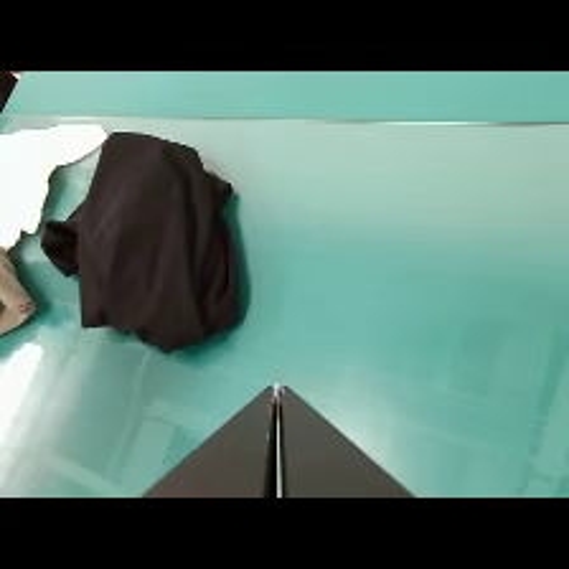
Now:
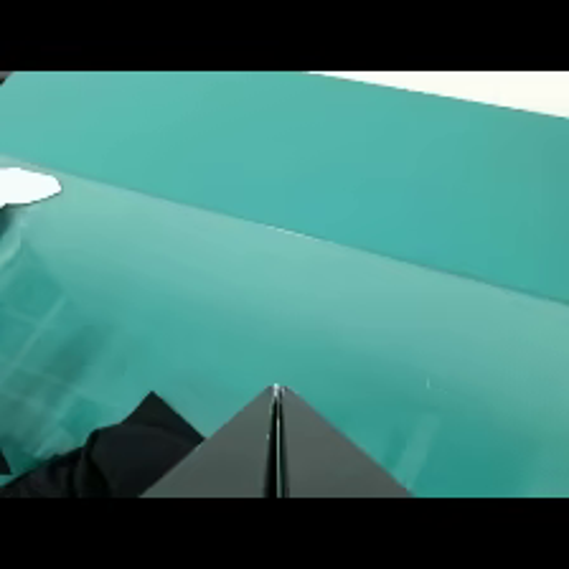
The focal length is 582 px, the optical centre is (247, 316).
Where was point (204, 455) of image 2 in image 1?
on the gripper
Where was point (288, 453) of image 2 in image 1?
on the gripper
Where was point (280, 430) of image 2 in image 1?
on the gripper
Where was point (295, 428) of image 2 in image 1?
on the gripper
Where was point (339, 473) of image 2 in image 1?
on the gripper
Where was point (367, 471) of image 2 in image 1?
on the gripper
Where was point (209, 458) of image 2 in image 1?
on the gripper
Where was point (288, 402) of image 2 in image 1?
on the gripper
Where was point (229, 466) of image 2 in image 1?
on the gripper
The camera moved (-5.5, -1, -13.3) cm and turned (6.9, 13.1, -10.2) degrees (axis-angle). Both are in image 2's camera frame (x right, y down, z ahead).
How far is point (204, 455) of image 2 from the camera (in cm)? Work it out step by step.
Same point in image 1: it moves with the camera, so can't triangulate
Depth by eye: about 12.1 cm
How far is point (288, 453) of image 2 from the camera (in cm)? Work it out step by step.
Same point in image 1: it moves with the camera, so can't triangulate
Depth by eye: about 12.2 cm
